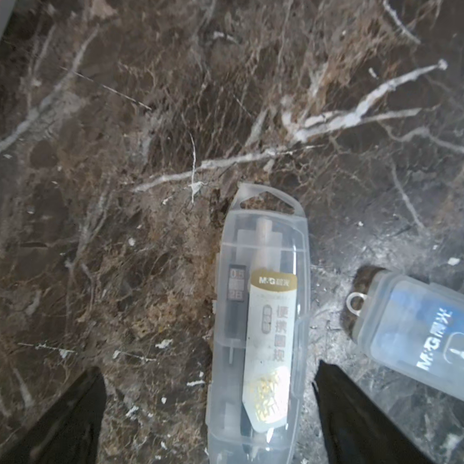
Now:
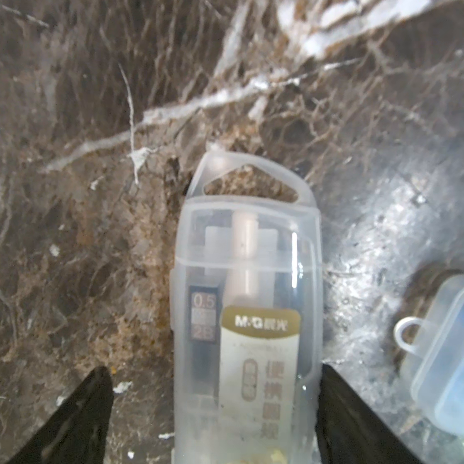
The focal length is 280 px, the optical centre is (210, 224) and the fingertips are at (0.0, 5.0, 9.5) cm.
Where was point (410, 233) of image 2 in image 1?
[354, 243]
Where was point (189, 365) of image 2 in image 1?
[225, 316]
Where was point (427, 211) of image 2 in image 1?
[363, 230]
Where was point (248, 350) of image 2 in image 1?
[266, 299]
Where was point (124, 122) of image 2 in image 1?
[189, 166]
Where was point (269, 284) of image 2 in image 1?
[278, 258]
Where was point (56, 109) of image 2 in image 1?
[148, 155]
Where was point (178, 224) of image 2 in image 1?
[224, 223]
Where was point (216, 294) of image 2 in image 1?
[244, 269]
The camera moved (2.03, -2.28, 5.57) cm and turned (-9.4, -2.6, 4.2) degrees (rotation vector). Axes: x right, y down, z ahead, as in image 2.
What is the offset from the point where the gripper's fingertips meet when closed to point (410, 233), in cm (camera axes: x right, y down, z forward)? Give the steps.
Same point in image 1: (354, 243)
Lens distortion: small
Corrected for the turn = (354, 243) rotated by (9.4, 2.6, -4.2) degrees = (371, 185)
Parallax in y = 185 − 233 = -48 px
Pixels from centre = 185 − 224 = -39 px
Depth = (focal length × move down − pixels from centre × move ahead) / parallax = (280 × (-2.28) − (-39) × 5.57) / (-48) = (-638.4 − (-217.23)) / (-48) = -421.17 / (-48) = 8.8 cm
Right of the camera = (x − centre x) × depth / focal length = (410 − 210) × 8.8 / 280 = 6.3 cm
Down from the camera = (y − centre y) × depth / focal length = (233 − 224) × 8.8 / 280 = 0.3 cm
Offset = (right, down, depth) − fingertips = (6.3, 0.3, 8.8) − (0.0, 5.0, 9.5) = (6.3, -4.7, -0.7) cm
Between the fingers? no
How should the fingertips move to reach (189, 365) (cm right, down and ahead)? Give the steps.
Same point in image 1: (225, 316)
Lens distortion: small
Corrected for the turn = (225, 316) rotated by (9.4, 2.6, -4.2) degrees = (242, 266)
Parallax in y = 266 − 365 = -99 px
Pixels from centre = 266 − 224 = 42 px
Depth = (focal length × move down − pixels from centre × move ahead) / parallax = (280 × (-2.28) − 42 × 5.57) / (-99) = (-638.4 − 233.94) / (-99) = -872.34 / (-99) = 8.8 cm
Right of the camera ≈ -0.7 cm
Down from the camera ≈ 4.2 cm
Offset = (right, down, depth) − fingertips = (-0.7, 4.2, 8.8) − (0.0, 5.0, 9.5) = (-0.7, -0.8, -0.7) cm
Between the fingers? maybe
